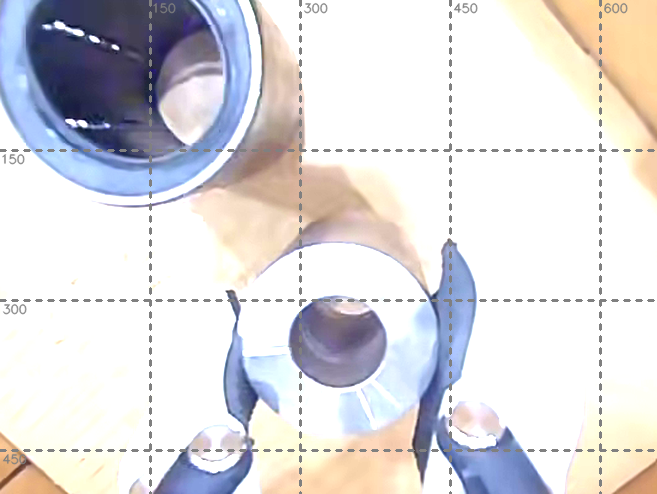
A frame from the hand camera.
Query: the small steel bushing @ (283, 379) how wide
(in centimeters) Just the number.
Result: 3.6
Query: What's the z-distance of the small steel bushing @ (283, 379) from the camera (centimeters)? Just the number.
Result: 10.5
